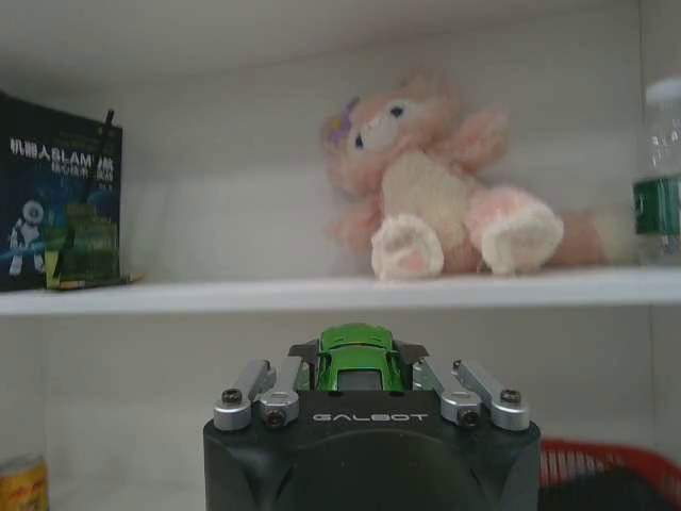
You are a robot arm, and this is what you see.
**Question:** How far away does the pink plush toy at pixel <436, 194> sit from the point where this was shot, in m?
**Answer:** 0.467 m.

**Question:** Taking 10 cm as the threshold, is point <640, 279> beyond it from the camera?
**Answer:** Yes.

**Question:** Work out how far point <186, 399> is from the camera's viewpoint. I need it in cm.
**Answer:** 67.8 cm.

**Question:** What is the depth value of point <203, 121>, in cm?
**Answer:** 65.3 cm.

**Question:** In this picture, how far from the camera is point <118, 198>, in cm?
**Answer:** 68.4 cm.

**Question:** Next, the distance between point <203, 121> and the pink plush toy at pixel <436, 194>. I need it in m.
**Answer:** 0.396 m.

